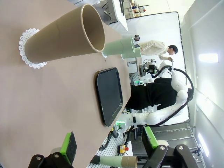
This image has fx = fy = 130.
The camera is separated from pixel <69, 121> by 13.5in.
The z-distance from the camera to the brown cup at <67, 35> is 6.7in.
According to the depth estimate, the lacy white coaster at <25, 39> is 8.7in from the camera.
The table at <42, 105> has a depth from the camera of 10.2in.
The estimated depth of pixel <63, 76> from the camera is 13.5in.
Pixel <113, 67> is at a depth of 29.3in.
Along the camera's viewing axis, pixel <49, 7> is 11.3in out.
